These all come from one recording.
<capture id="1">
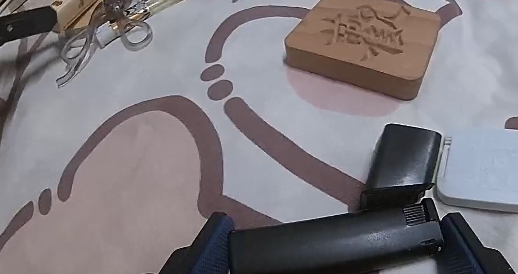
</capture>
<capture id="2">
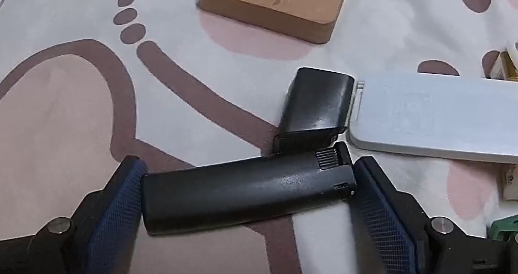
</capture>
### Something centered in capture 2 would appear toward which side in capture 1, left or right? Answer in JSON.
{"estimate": "right"}

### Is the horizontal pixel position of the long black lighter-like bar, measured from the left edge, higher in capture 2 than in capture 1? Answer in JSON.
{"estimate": "no"}

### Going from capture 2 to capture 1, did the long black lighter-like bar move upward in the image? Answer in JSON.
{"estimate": "no"}

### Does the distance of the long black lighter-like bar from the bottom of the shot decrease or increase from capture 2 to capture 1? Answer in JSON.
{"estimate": "decrease"}

